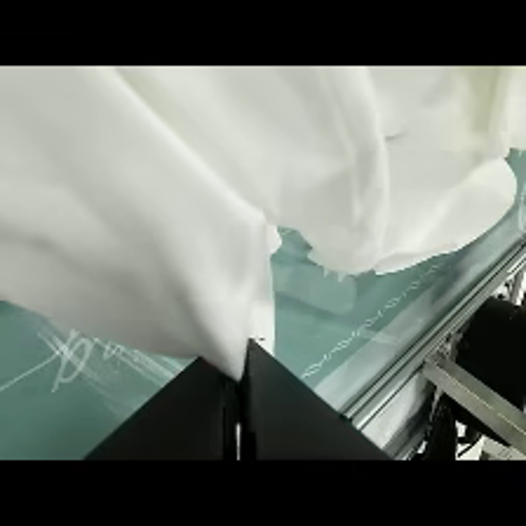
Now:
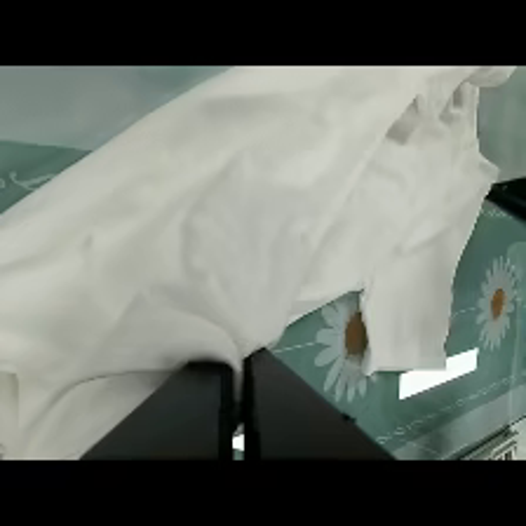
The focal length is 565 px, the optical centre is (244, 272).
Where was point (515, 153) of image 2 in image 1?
out of view
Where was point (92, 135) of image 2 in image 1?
out of view
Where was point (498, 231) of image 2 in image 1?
out of view
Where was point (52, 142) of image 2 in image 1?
out of view
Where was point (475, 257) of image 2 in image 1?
out of view
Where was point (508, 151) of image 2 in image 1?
out of view
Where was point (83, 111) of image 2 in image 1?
out of view
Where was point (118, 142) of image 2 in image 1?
out of view
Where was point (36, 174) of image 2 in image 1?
out of view
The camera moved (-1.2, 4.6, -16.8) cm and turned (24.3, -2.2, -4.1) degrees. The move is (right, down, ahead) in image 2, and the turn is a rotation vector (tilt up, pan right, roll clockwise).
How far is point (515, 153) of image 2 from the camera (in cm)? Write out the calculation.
In image 1: out of view, so can't triangulate
Depth ≈ 70.8 cm
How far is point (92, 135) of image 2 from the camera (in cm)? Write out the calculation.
In image 1: out of view, so can't triangulate
Depth ≈ 30.0 cm
